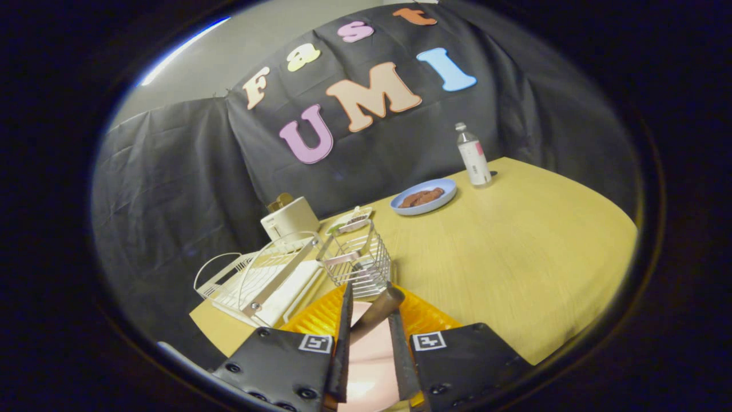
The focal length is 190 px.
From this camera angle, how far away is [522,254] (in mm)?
174

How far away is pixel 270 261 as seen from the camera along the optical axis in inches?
22.13

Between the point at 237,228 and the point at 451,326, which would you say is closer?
the point at 451,326

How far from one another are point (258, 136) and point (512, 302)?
130.4 cm

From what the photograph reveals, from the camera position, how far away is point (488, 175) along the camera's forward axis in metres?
0.40

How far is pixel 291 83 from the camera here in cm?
72.5

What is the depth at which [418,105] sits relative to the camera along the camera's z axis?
2.099 feet

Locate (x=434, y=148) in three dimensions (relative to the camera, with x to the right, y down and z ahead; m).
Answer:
(0.263, -0.309, 0.702)

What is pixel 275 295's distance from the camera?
315 millimetres

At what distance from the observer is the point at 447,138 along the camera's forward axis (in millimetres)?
662

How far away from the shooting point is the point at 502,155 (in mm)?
587

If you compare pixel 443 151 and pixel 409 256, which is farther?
pixel 443 151

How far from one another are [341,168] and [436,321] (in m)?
0.87

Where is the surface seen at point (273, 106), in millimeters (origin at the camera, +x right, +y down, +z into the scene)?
(-568, -715, 810)

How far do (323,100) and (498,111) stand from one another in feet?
2.61

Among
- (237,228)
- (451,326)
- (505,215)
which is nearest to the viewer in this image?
(451,326)

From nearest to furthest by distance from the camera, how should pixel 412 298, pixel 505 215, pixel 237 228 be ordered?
pixel 412 298, pixel 505 215, pixel 237 228

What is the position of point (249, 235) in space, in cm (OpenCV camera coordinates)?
(-68.2, 14.1, 88.4)

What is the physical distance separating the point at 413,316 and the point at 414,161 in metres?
0.76

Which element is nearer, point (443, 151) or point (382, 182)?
point (443, 151)

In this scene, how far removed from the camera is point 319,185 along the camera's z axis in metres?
0.94

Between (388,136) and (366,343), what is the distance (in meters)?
0.80

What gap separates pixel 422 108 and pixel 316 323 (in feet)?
2.73
